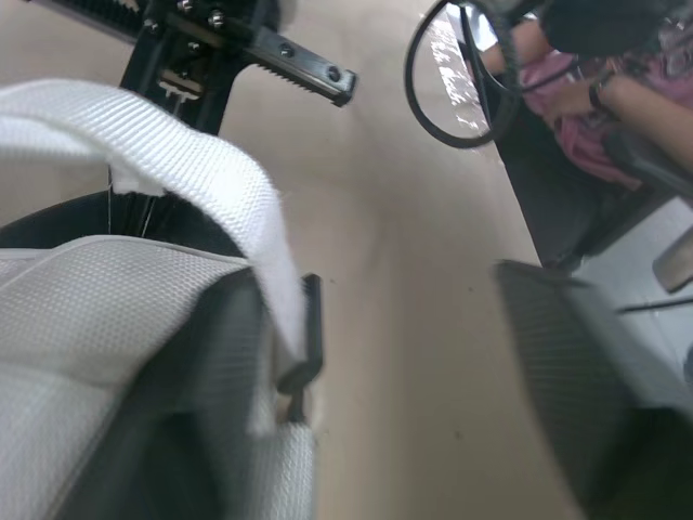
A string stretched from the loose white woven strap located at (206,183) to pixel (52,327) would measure 5cm.
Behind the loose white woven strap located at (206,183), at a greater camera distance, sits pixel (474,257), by 14cm.
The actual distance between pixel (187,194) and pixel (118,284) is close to 4cm.
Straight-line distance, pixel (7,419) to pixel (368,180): 18cm.
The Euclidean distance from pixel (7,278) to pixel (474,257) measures 19cm.
